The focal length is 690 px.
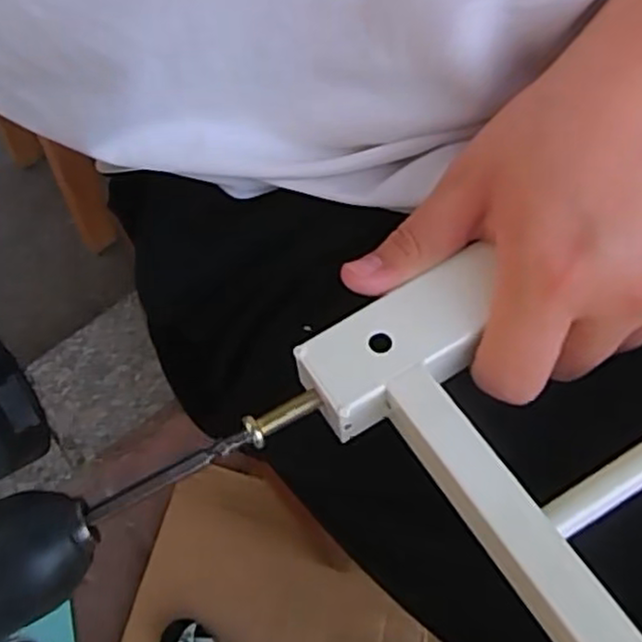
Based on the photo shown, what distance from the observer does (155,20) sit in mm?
226

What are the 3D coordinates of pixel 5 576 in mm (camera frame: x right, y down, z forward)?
(-103, 83, 222)

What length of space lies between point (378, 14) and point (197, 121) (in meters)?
0.09

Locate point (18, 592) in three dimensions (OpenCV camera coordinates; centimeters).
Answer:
(-9.9, 8.8, 22.2)

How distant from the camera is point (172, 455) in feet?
2.49

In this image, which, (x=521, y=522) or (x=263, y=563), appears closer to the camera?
(x=521, y=522)

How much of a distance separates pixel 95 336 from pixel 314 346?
633mm

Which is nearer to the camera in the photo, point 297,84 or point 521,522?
point 521,522

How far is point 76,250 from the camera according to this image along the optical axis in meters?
0.92

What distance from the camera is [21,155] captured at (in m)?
0.92

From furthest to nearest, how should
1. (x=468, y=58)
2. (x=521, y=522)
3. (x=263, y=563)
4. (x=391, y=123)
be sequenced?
(x=263, y=563) → (x=391, y=123) → (x=468, y=58) → (x=521, y=522)

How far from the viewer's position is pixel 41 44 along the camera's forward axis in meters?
0.23

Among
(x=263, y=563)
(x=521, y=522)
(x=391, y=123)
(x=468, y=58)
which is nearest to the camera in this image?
(x=521, y=522)

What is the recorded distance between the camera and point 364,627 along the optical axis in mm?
700

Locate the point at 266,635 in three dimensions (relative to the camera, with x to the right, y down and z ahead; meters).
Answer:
(-0.056, 0.293, 0.684)

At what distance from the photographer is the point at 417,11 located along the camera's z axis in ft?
0.79

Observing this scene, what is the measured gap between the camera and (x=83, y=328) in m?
0.83

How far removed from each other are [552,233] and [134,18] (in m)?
0.15

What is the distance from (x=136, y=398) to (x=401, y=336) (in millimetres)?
590

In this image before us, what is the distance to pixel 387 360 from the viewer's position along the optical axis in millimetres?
246

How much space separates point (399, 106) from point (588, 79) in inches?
2.81

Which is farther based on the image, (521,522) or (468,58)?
(468,58)

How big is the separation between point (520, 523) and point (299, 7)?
18.4cm
